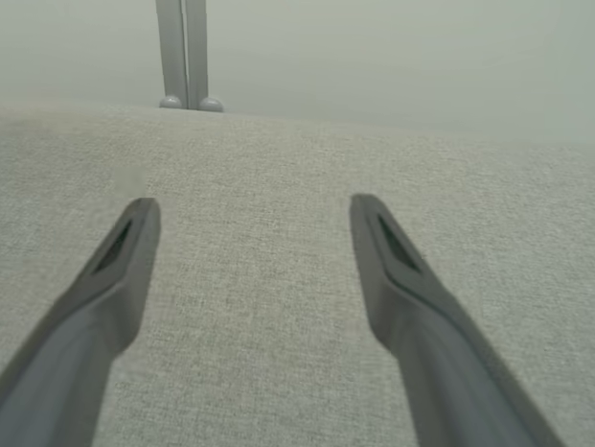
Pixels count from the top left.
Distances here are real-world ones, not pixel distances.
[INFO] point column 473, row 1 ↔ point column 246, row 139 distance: 457mm
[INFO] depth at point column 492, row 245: 301mm
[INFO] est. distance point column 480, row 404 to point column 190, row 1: 709mm
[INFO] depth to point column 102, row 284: 81mm
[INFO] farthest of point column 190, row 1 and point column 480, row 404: point column 190, row 1
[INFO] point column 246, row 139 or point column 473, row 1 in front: point column 246, row 139
